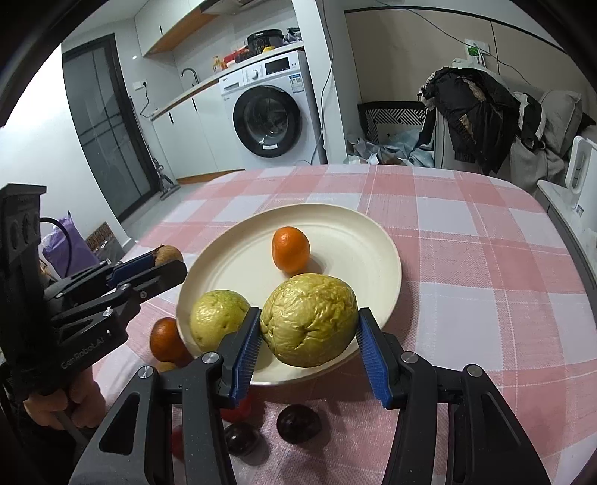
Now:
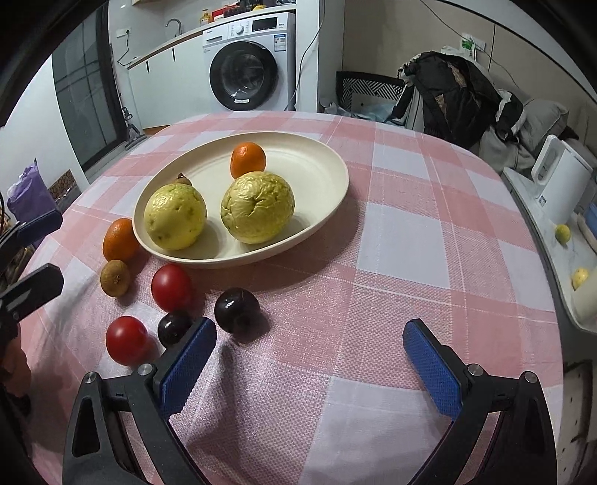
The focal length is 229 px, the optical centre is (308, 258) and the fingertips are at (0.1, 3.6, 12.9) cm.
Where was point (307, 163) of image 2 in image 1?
[353, 240]
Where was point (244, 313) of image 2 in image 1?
[307, 431]
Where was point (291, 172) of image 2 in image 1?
[338, 254]
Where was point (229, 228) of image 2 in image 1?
[272, 351]
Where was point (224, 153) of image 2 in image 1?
[263, 230]
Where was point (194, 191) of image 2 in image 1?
[239, 301]
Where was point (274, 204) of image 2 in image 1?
[332, 335]
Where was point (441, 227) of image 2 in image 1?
[494, 296]
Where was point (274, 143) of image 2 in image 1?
[314, 215]
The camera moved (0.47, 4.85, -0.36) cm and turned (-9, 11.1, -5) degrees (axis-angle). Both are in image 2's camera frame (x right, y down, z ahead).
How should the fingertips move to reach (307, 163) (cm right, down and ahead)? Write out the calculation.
Match in image 1: (353, 240)
Lens distortion: too large to triangulate
Estimated depth ≈ 22.4 cm
Right of the camera ≈ -0.1 cm
Down from the camera ≈ -9.9 cm
Offset = (right, down, depth) − fingertips = (-0.1, -9.9, 22.4) − (0.1, 3.6, 12.9) = (-0.2, -13.5, 9.5) cm
Is that point where the fingertips would close? no
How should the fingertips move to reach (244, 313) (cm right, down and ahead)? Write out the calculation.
Match in image 1: (307, 431)
Lens distortion: too large to triangulate
Estimated depth ≈ 11.4 cm
Right of the camera = (x − centre x) × depth / focal length = (244 − 308) × 11.4 / 229 = -3.2 cm
Down from the camera = (y − centre y) × depth / focal length = (313 − 258) × 11.4 / 229 = 2.7 cm
Offset = (right, down, depth) − fingertips = (-3.2, 2.7, 11.4) − (0.1, 3.6, 12.9) = (-3.3, -0.9, -1.5) cm
Is that point where the fingertips would close? maybe
